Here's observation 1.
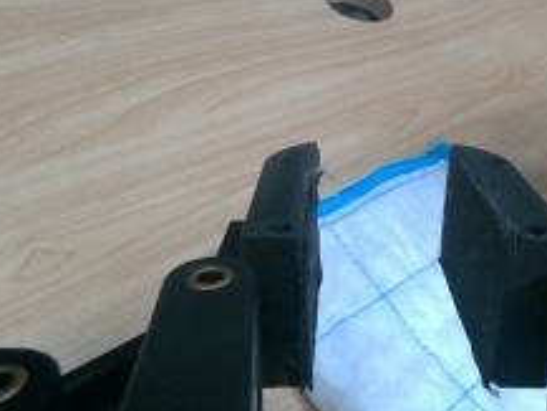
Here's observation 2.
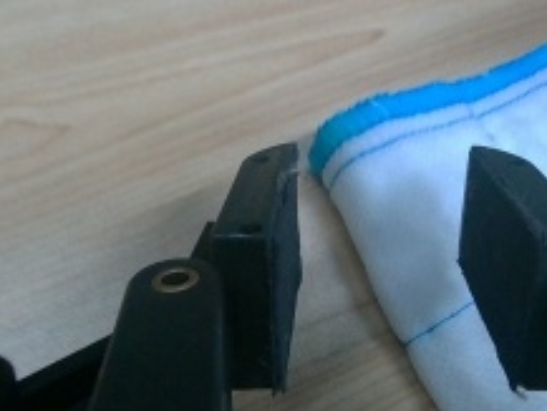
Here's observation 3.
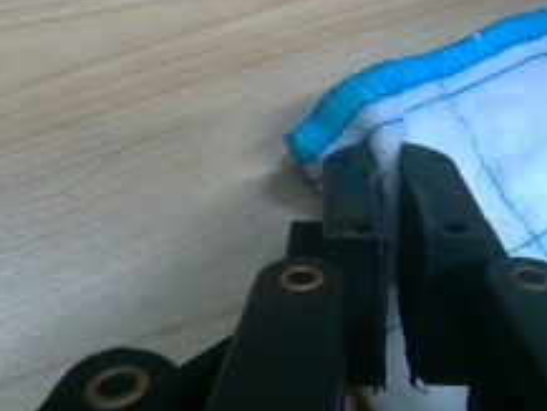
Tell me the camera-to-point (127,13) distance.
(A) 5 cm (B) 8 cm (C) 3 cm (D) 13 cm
D
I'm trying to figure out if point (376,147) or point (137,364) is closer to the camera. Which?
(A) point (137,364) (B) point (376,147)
A
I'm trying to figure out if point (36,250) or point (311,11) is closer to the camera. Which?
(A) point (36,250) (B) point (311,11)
A
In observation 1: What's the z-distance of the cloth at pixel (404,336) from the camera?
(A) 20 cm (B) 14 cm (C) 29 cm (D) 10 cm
A
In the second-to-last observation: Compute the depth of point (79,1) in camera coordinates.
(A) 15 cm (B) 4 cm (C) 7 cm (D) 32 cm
A
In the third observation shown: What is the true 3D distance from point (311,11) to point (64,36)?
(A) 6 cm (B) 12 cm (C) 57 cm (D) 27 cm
A
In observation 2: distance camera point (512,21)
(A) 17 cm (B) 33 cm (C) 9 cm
A
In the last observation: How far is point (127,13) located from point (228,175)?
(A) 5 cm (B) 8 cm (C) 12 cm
A
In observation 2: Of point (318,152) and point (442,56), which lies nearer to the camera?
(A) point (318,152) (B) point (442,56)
A
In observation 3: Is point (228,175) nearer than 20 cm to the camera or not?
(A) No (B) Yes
B
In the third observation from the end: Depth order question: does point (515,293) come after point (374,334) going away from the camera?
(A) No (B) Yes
A
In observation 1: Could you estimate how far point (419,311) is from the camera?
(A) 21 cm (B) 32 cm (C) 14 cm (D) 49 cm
A
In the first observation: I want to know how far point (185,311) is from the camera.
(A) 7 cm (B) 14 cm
A
